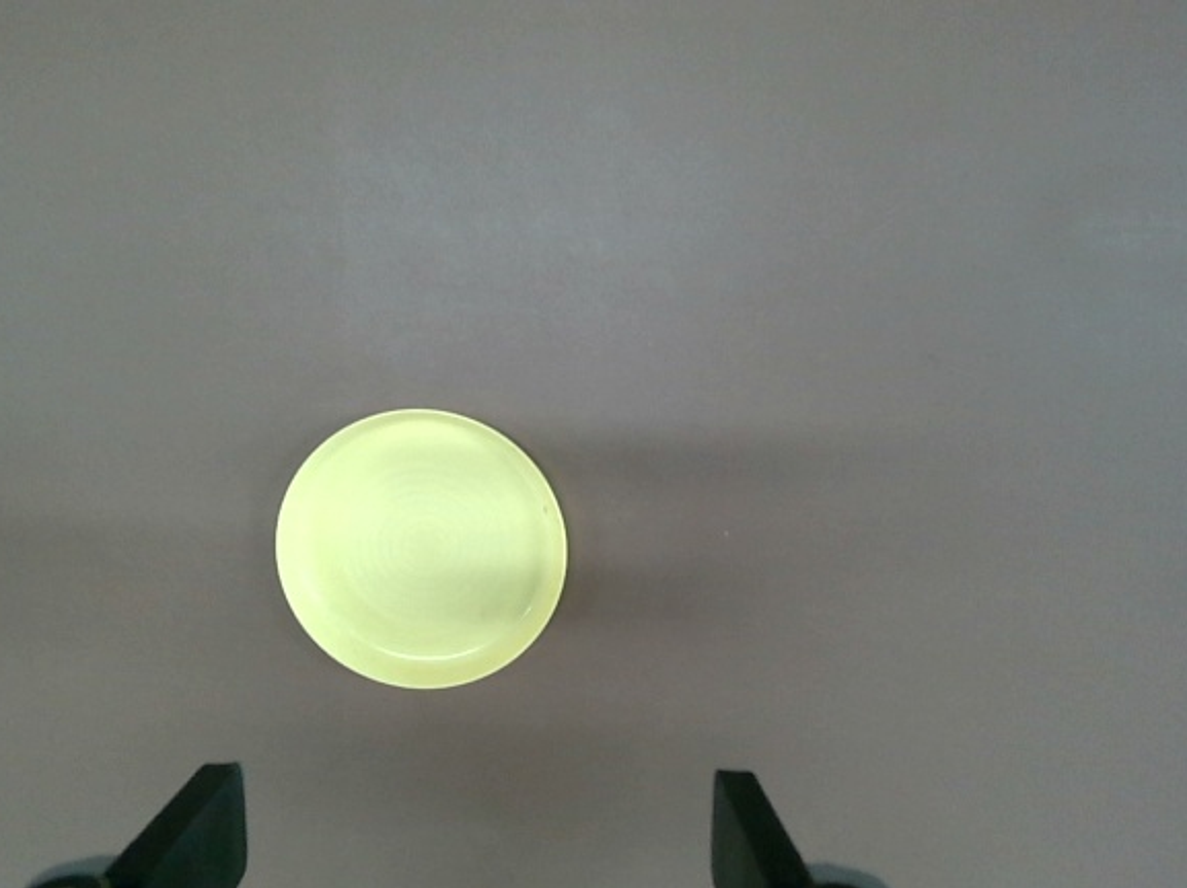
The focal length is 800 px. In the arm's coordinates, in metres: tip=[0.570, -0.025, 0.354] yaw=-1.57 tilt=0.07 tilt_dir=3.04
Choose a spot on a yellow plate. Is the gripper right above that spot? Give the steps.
Yellow plate: at (422, 547)
Where the gripper would land: (519, 487)
Error right in the image ≈ -0.064 m
Error up in the image ≈ -0.041 m
Image right, in the arm's axes = (cos(yaw), sin(yaw)) = (cos(-1.57), sin(-1.57)) = (0.001, -1.000)
Image up, in the arm's axes = (-sin(yaw), cos(yaw)) = (1.000, 0.001)
Move = error right × image right + error up × image up = -0.064 × (0.001, -1.000) + (-0.041) × (1.000, 0.001) = (-0.041, 0.064) m
New position = tip + move = (0.570, -0.025) + (-0.041, 0.064) = (0.529, 0.039) m
Distance to move = √((-0.041)² + 0.064²) = 0.076 m
Lined up (within 0.02 m)? 0.076 ≥ 0.02, so no
